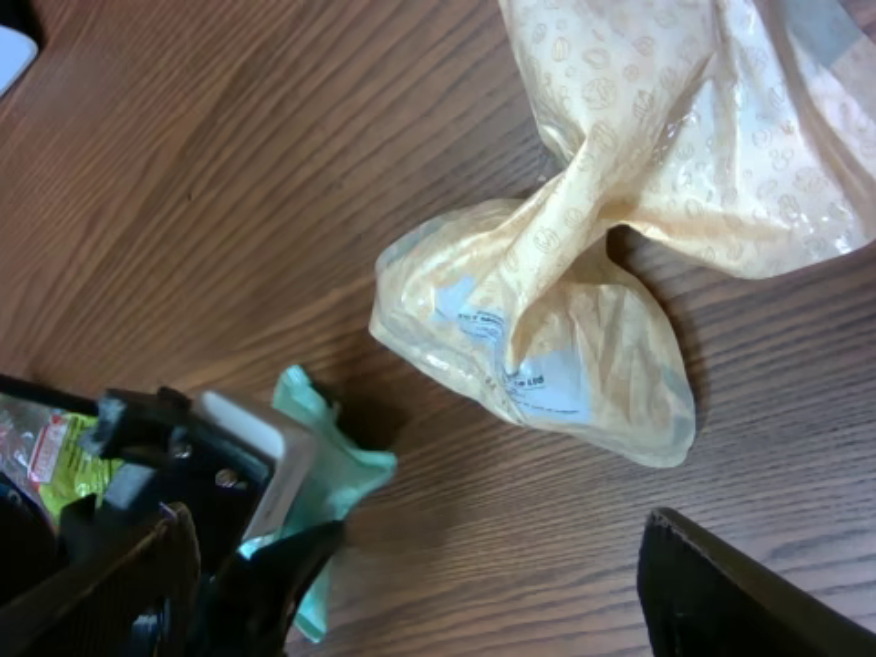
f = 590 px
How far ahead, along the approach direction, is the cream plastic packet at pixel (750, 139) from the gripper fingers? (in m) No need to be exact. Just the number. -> 0.10
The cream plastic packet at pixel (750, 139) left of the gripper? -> No
